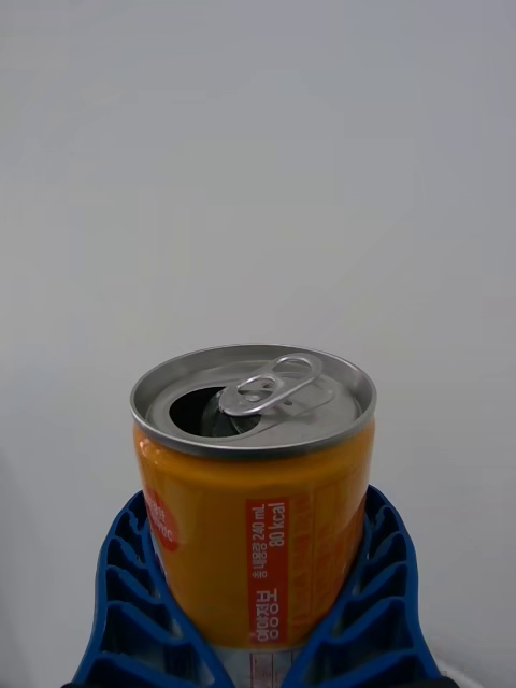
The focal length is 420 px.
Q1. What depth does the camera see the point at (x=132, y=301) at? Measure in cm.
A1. Approx. 41.5 centimetres.

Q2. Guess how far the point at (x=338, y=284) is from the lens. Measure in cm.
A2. Approx. 29.4 centimetres.

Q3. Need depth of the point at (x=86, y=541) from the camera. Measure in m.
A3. Approx. 0.484 metres.

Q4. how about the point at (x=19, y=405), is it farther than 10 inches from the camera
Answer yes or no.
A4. Yes.

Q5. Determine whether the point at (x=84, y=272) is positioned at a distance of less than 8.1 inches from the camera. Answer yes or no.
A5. No.

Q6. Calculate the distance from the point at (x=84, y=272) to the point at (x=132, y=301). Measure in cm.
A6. Approx. 8.4 centimetres.

